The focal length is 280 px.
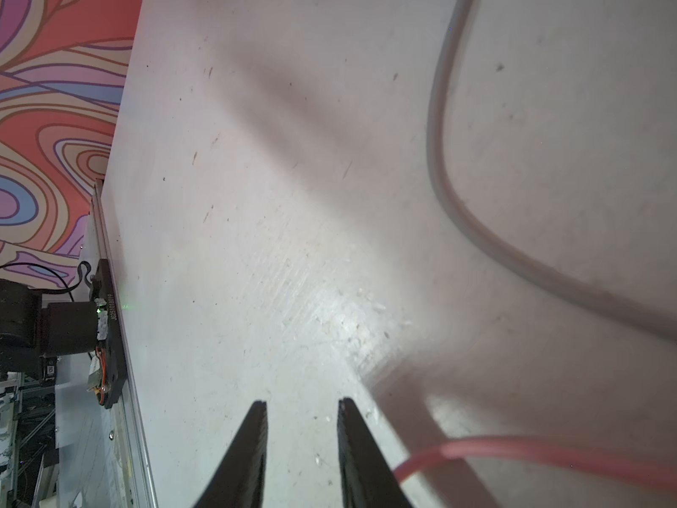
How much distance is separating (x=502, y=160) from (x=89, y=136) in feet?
2.140

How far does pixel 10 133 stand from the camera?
398 millimetres

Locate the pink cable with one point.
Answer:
(549, 447)

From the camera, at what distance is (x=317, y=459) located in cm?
12.5

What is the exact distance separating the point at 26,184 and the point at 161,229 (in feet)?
1.445

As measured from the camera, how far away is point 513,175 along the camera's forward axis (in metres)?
0.089

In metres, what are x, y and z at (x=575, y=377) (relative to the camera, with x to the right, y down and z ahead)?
(0.057, 0.029, 0.079)

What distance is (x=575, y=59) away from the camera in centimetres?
8.3

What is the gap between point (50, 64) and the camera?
386 mm

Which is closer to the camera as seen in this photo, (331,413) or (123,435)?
(331,413)

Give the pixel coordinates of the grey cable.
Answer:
[452, 211]

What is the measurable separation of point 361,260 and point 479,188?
4.7 cm

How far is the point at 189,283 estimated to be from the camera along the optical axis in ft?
0.706

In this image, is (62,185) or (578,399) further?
(62,185)

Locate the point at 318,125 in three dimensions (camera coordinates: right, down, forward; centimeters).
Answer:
(-1.1, -5.9, 13.8)

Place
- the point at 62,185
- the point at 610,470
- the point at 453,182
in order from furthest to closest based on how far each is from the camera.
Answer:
the point at 62,185, the point at 453,182, the point at 610,470

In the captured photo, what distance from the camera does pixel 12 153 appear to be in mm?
412

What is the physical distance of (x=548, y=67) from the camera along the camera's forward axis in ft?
0.282
